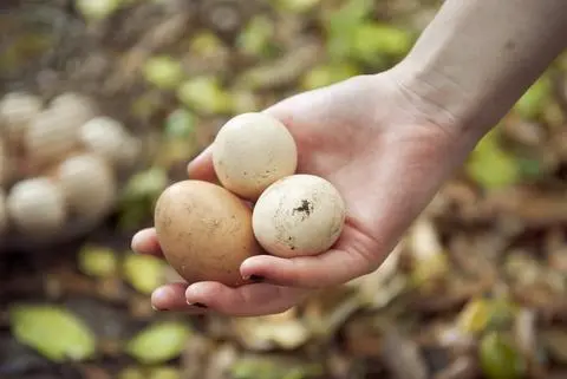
depth from camera for the spot at (434, 285)
Give it in cm.
Answer: 83.3
The egg at pixel (204, 232) — depth (cm)?
Answer: 58.7
Range to the spot at (463, 135) (cm)?
Answer: 65.7
Is the spot at (216, 236) at less than 100 cm from the camera? Answer yes or no.
Answer: Yes.
Is the gap between the camera and the spot at (121, 293) smaller than 50 cm? Answer yes or no.
Answer: No.
